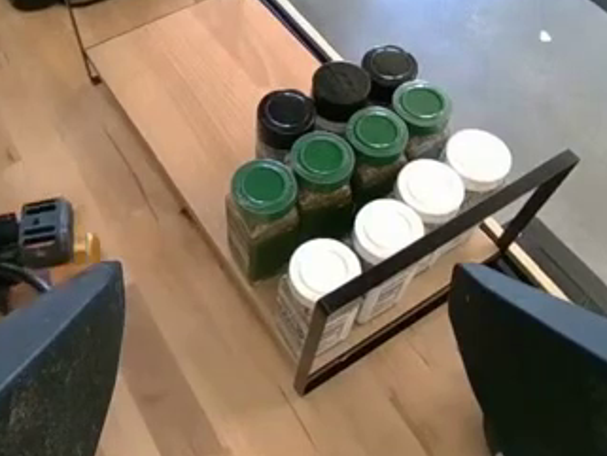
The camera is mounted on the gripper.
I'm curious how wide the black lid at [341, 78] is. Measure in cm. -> The true width of the black lid at [341, 78] is 4.2 cm.
